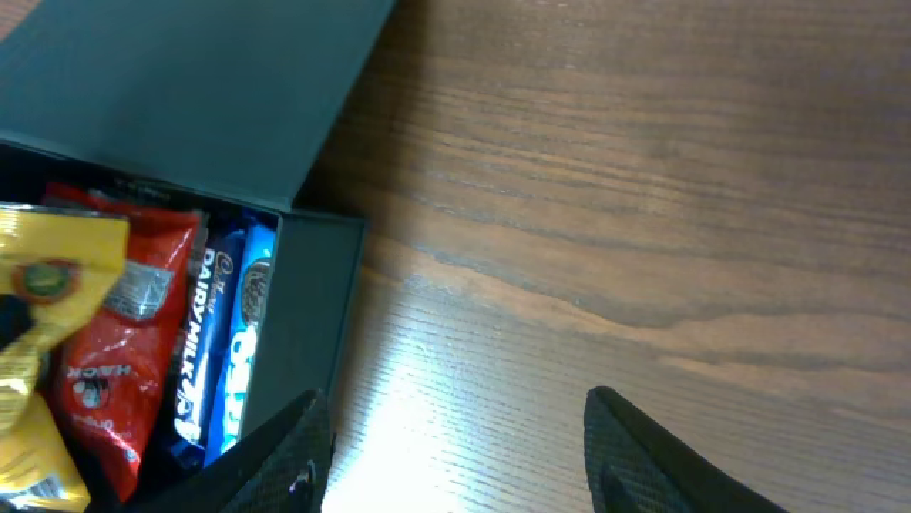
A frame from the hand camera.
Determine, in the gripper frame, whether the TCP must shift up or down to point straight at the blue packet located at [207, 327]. down
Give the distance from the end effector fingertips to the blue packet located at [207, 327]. around 20 cm
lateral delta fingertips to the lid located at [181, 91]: left: 13 cm
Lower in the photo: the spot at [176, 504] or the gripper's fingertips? the spot at [176, 504]
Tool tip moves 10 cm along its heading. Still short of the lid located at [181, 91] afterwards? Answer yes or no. yes
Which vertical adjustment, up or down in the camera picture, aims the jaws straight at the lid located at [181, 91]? up
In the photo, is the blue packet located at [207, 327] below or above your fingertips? above
